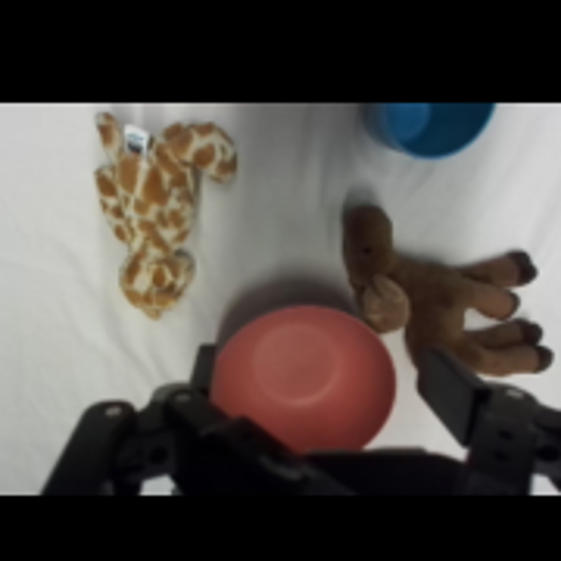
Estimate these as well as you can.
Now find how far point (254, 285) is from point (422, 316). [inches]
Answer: Close to 6.4 in.
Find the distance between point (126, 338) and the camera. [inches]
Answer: 15.4 in, roughly.
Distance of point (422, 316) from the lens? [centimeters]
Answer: That's 35.8 cm.
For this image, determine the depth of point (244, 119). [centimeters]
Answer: About 34.7 cm from the camera.
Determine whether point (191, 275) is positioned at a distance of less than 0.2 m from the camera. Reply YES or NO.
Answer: NO
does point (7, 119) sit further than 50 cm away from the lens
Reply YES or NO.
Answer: NO
